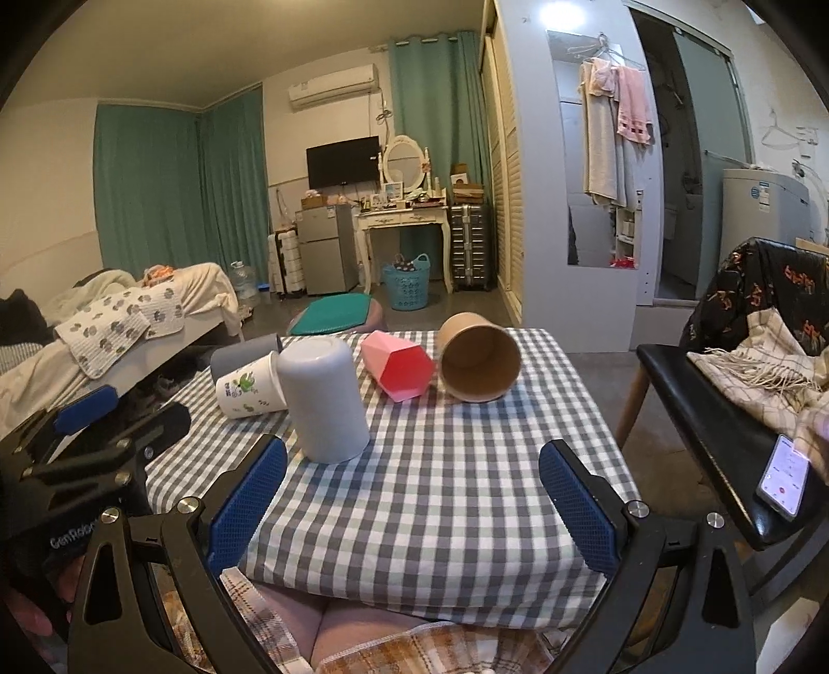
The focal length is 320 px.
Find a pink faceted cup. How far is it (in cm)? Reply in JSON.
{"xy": [397, 371], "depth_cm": 34.0}
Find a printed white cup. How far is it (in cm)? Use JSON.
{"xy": [249, 387], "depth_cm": 31.4}
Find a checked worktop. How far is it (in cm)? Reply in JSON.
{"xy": [441, 482], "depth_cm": 23.9}
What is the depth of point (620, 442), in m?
0.607
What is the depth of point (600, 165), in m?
1.006
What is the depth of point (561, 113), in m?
0.982
